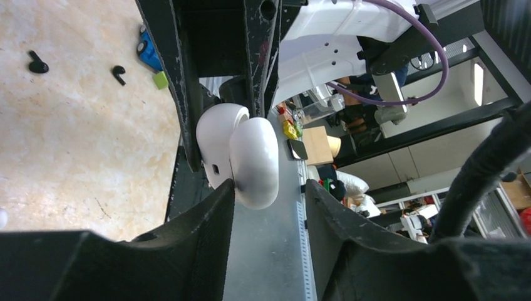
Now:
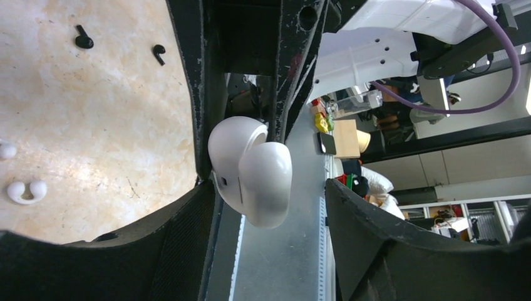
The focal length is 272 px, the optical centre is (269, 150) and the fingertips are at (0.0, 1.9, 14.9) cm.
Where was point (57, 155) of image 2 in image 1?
[17, 182]
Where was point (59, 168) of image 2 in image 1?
[21, 195]
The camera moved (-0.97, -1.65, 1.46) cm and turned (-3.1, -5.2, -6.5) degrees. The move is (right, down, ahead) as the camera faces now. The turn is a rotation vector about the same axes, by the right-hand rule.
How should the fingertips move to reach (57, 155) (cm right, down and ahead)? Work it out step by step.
Match in image 1: (17, 182)
Lens distortion: small
With the camera's turn undone = (17, 182) rotated by (3.1, 5.2, 6.5) degrees = (59, 140)
Disparity in y = 140 - 155 = -15 px
Pixels from centre = 140 - 150 = -10 px
Depth = (focal length · move down - pixels from centre · move ahead) / disparity = (272 · (-1.65) - (-10) · 1.46) / (-15) = (-448.8 - (-14.6)) / (-15) = -434.2 / (-15) = 28.9 cm
Right of the camera ≈ -23.0 cm
Down from the camera ≈ 0.5 cm
From the fingertips = (right, down, depth) - fingertips = (-23.0, 0.5, 28.9) - (0.0, 1.9, 14.9) = (-23.0, -1.4, 14.0) cm
Would the fingertips close on that exact spot? no
